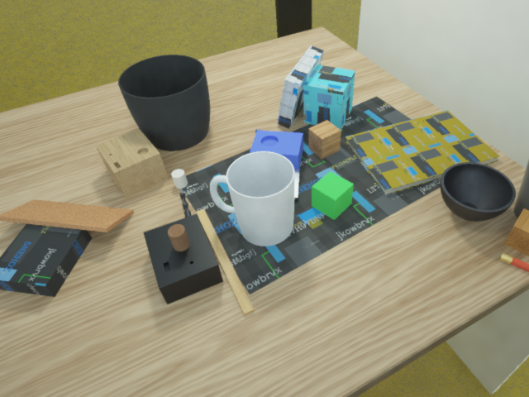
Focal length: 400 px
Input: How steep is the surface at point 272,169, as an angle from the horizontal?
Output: ~88°
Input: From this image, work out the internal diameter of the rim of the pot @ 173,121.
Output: ~142 mm
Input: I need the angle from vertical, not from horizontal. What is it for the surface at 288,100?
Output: ~0°
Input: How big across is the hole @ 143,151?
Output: ~17 mm
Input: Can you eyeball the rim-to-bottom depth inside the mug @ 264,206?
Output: ~104 mm
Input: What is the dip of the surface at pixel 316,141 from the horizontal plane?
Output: ~89°
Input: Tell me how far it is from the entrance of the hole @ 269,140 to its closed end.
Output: ~7 mm
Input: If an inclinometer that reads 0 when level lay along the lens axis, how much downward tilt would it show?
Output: ~46°
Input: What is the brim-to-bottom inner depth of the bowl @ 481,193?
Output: ~53 mm
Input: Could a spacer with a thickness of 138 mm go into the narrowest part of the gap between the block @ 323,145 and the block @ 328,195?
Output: no
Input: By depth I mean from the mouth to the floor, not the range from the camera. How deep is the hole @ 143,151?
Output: ~6 mm
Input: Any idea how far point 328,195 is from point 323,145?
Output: ~135 mm
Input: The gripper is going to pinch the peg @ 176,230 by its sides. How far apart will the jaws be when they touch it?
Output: ~22 mm
